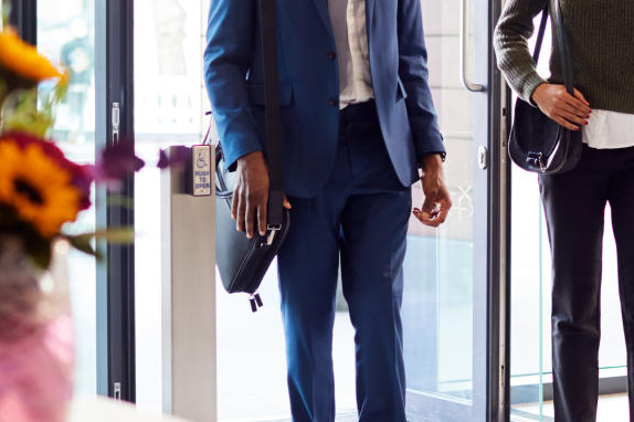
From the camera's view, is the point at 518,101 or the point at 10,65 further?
the point at 518,101

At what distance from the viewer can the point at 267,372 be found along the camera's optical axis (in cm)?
569

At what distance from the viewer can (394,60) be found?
3299mm

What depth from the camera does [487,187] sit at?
4423 mm

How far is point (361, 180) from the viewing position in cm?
325

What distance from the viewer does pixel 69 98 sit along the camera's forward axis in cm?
397

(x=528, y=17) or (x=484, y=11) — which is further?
(x=484, y=11)

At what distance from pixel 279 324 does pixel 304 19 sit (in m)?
3.98

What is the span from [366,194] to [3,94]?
2409 millimetres

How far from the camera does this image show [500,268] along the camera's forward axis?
14.6ft

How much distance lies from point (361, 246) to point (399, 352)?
0.90 feet

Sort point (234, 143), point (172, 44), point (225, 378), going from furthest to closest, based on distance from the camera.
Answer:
point (172, 44), point (225, 378), point (234, 143)

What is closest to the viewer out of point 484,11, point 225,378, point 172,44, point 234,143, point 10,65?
point 10,65

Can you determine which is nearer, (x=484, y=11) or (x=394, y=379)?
(x=394, y=379)

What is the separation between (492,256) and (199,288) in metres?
1.58

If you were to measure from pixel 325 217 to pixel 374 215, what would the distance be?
0.38 ft

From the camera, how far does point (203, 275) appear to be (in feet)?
10.0

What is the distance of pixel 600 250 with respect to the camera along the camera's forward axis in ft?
11.1

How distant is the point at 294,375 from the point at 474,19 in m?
1.62

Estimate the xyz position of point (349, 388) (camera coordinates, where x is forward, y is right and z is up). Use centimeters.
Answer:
(531, 12, -65)

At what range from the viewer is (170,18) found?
283 inches

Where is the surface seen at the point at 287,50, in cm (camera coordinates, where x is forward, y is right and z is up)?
(321, -7, 36)

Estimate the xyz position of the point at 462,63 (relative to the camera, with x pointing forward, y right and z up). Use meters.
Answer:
(4.33, 0.44, 0.44)
